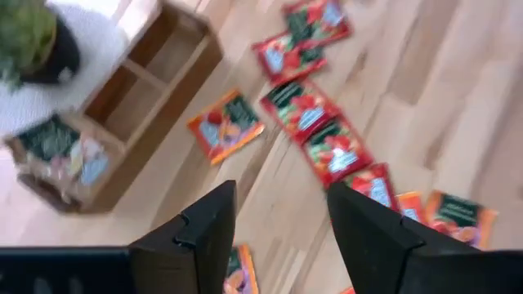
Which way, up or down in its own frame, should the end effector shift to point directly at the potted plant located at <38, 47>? up
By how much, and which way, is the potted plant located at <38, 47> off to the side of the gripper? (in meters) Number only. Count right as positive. -0.243
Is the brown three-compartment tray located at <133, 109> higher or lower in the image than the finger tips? Higher
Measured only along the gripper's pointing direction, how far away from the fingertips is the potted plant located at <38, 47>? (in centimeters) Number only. 19.3
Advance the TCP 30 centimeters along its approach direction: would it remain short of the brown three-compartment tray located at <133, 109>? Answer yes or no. No
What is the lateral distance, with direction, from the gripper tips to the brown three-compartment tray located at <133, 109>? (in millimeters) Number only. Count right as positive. -170
